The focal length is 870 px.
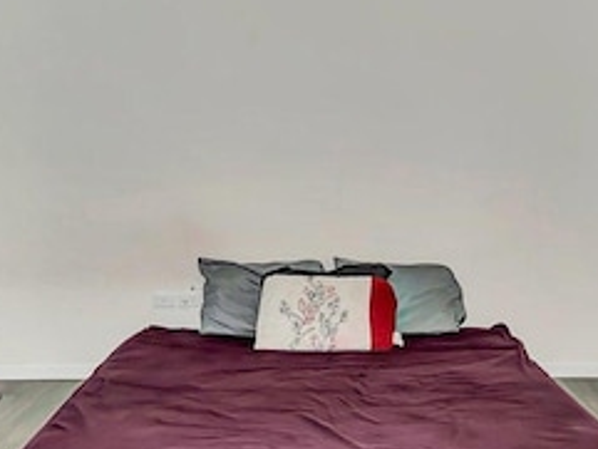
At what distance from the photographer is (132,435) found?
2681 mm

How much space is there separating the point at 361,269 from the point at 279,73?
1159mm

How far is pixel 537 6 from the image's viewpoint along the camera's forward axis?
14.5 feet

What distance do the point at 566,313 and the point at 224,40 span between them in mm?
2283

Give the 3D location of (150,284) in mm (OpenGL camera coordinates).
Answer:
(-770, -296, -4592)

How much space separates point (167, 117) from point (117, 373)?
63.9 inches

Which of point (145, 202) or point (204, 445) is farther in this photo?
point (145, 202)

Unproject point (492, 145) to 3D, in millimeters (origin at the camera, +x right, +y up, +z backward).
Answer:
(1012, 421, -4494)

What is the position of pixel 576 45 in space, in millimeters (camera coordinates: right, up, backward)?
(1458, 939, -4440)

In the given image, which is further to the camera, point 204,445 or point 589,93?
point 589,93

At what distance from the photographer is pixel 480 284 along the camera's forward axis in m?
4.57

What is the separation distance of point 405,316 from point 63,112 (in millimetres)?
2062

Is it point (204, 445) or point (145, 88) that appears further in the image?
point (145, 88)

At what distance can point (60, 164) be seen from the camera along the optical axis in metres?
4.55

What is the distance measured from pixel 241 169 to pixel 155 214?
508 millimetres

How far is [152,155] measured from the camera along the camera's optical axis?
454cm

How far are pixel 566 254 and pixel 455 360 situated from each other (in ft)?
4.58

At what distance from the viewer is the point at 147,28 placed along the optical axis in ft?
14.7

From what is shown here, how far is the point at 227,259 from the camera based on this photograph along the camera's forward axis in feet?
15.1

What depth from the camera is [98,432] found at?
8.87 ft

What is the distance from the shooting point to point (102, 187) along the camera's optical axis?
4554mm
